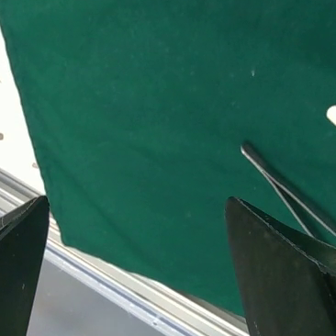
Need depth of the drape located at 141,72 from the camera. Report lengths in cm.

Roughly 25.9 cm.

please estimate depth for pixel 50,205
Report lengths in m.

Roughly 0.397 m.

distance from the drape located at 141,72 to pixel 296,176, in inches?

5.1 in or so.

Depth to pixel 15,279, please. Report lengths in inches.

That's 4.2 in.

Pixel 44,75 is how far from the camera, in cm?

Maybe 30.2 cm.

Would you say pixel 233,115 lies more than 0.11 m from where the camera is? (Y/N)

Y

